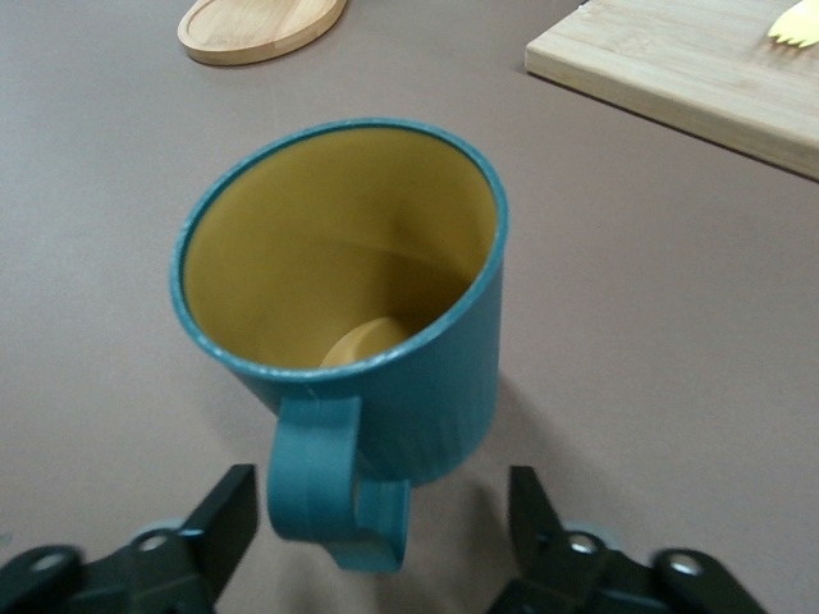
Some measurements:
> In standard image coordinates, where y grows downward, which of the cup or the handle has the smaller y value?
The cup.
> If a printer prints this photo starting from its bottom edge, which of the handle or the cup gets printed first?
The handle.
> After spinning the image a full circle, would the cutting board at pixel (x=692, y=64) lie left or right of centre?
Right.
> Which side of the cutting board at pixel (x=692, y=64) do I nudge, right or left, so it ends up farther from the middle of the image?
Left.
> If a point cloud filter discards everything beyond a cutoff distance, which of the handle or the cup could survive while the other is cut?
The handle.
